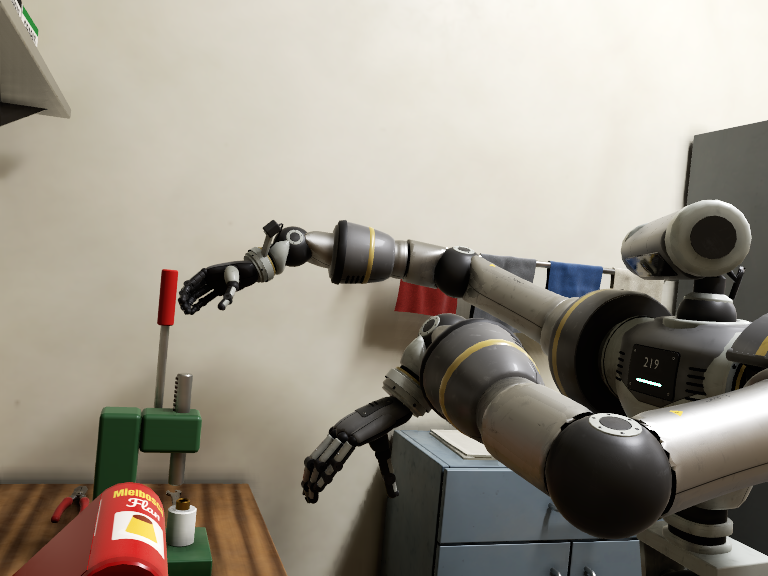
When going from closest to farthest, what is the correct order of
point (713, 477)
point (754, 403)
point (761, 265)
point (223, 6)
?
point (713, 477) → point (754, 403) → point (223, 6) → point (761, 265)

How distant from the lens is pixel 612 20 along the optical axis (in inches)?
72.69

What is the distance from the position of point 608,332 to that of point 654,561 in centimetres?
32.0

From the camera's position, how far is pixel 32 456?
1486 millimetres

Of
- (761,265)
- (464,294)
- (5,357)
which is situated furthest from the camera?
(761,265)

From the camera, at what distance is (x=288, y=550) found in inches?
65.36

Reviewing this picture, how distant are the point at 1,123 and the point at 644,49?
150.1cm

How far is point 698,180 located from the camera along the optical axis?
1891mm

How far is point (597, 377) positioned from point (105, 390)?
39.62 inches

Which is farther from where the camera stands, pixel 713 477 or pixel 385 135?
pixel 385 135

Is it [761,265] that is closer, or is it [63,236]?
[63,236]

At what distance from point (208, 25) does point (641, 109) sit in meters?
1.092

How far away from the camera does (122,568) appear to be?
1.998 ft

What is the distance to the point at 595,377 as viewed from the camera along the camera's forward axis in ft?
3.449

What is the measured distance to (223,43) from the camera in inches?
61.37

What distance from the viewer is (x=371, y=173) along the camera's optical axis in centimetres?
167.4

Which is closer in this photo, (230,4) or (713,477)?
(713,477)

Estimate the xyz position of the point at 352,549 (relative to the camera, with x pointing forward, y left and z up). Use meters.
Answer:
(1.707, 0.073, -0.610)

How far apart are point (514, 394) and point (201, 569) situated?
0.693 metres

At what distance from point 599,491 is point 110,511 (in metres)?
0.477

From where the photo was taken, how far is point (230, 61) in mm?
1565

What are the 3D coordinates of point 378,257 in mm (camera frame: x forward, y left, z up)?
(1309, 10, 55)

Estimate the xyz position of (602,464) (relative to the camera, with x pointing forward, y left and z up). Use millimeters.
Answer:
(539, -161, -130)
